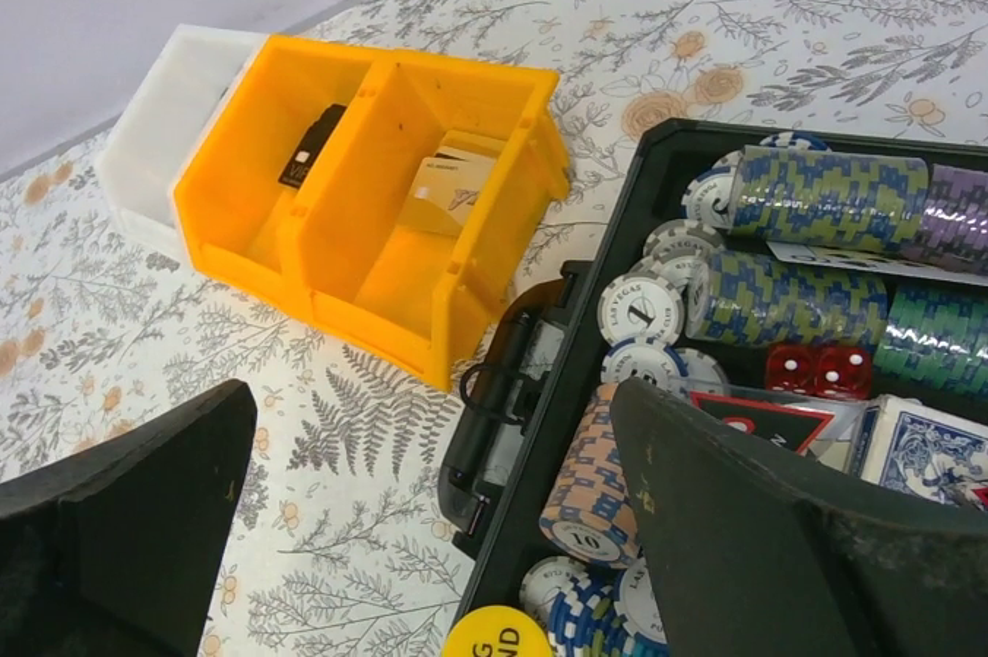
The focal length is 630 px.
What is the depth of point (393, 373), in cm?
40.7
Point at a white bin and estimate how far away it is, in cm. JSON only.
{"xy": [177, 102], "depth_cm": 54.1}
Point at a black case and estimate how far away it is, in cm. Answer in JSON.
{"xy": [496, 511], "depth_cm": 29.7}
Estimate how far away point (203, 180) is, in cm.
45.0
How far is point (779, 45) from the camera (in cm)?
37.5
